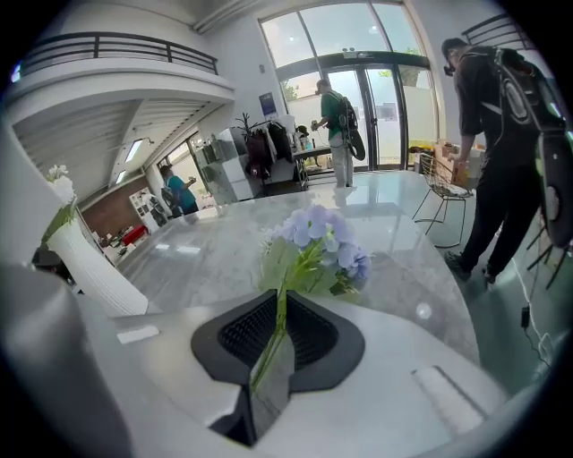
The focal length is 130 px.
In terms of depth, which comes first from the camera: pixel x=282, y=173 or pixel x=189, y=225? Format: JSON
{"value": "pixel x=189, y=225"}
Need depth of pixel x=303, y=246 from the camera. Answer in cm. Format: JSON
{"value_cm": 13}
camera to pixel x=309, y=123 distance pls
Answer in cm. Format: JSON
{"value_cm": 261}
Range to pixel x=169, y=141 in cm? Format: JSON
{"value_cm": 322}
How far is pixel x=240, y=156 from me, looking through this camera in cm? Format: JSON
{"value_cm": 270}
